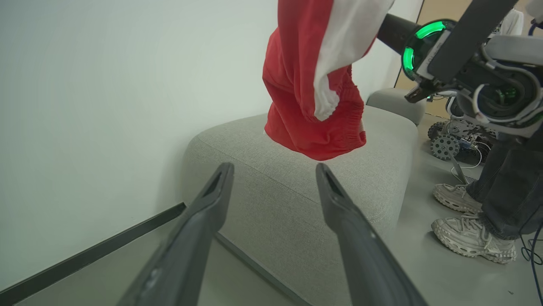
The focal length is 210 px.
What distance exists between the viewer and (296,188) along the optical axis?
403mm

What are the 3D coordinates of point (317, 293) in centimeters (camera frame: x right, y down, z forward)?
(9.0, 25.7, 40.1)

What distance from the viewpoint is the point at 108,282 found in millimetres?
474

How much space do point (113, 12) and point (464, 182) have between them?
1.624m

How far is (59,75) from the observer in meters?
0.347

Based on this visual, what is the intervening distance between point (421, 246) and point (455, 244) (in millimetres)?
117

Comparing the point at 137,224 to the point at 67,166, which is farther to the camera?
the point at 137,224

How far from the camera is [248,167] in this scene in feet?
1.483

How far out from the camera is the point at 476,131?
53.96 inches

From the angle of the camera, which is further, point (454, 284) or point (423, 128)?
point (423, 128)

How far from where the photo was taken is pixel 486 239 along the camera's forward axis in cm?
67.1

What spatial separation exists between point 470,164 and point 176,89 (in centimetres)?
182.7

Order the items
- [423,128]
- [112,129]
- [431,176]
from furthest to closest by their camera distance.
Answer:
[423,128]
[431,176]
[112,129]

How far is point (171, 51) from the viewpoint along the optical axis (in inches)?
18.94

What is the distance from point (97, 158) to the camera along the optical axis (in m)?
0.455

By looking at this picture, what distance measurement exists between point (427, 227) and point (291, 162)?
0.749 m

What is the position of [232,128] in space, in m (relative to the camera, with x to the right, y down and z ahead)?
(-0.109, -0.095, 0.563)

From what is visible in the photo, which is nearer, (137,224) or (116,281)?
(116,281)

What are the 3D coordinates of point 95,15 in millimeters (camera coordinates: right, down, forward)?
(-324, -271, 349)

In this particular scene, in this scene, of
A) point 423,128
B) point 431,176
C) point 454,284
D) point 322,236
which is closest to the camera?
point 322,236

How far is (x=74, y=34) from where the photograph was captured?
0.339 metres

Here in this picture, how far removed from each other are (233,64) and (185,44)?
16.2 centimetres

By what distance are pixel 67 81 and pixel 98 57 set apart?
2.83 inches
